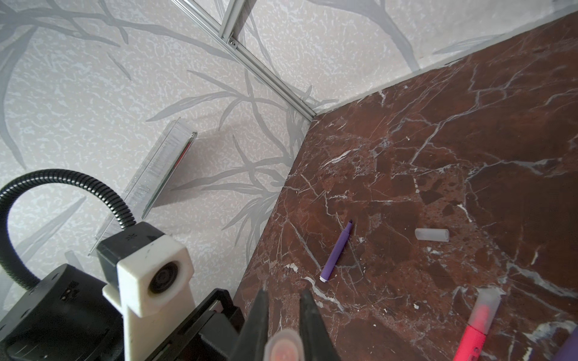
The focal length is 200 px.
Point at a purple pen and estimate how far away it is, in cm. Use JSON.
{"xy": [344, 236], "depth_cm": 39.4}
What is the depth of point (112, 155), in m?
0.55
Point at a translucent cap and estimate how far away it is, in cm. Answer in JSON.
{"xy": [284, 347], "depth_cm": 6.6}
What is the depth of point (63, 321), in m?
0.15
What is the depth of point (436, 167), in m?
0.32
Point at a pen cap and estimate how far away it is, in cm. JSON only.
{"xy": [488, 300], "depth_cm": 21.3}
